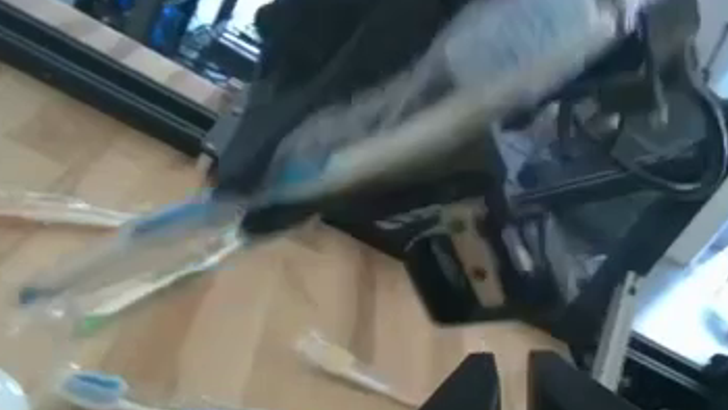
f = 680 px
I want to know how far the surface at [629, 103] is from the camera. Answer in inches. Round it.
8 in
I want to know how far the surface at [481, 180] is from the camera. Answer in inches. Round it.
8 in
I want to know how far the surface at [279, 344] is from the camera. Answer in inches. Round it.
19 in
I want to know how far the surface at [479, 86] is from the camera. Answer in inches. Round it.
8 in
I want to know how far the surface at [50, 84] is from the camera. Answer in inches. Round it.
25 in
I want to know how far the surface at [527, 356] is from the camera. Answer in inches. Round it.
25 in
